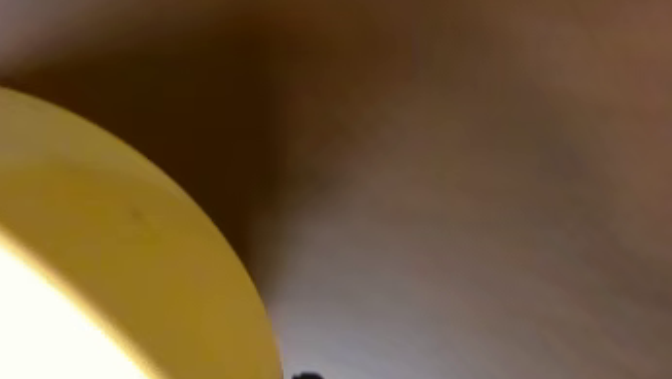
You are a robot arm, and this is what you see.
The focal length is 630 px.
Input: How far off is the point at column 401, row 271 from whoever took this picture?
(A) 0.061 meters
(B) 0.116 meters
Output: (B) 0.116 meters
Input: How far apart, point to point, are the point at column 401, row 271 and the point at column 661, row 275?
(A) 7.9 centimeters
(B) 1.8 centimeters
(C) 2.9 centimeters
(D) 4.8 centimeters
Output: (D) 4.8 centimeters
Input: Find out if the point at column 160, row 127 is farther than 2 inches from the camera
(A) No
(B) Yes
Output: (B) Yes
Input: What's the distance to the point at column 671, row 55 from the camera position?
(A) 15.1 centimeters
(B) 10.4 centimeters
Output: (B) 10.4 centimeters
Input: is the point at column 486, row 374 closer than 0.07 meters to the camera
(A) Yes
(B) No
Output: (B) No
